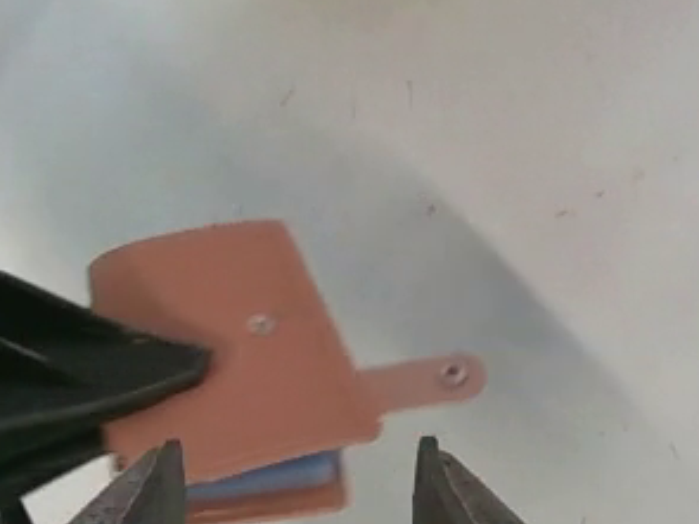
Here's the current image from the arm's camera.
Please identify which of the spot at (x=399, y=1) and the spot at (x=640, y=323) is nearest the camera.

the spot at (x=640, y=323)

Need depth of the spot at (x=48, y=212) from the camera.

559 millimeters

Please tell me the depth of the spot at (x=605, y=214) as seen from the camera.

397 millimeters

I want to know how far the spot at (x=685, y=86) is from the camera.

397 millimeters

